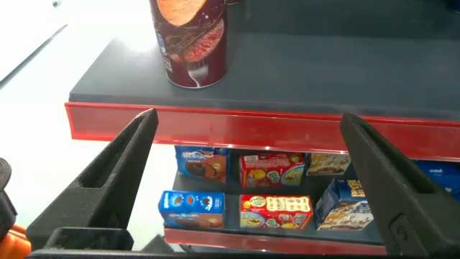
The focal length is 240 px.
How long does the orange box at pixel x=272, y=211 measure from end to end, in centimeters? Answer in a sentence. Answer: The true length of the orange box at pixel x=272, y=211, not its pixel size, is 14.5 centimeters.
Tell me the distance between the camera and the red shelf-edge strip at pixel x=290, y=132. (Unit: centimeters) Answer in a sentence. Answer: The red shelf-edge strip at pixel x=290, y=132 appears at a camera distance of 22.5 centimeters.
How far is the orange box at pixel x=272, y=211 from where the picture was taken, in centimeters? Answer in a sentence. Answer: The camera is separated from the orange box at pixel x=272, y=211 by 47.2 centimeters.
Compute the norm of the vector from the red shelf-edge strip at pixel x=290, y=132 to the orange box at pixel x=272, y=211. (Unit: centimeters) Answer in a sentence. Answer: Measured point to point, the red shelf-edge strip at pixel x=290, y=132 and the orange box at pixel x=272, y=211 are 29.6 centimeters apart.
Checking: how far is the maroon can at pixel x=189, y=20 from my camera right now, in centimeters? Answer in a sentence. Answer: From the lens, the maroon can at pixel x=189, y=20 is about 18.8 centimeters away.
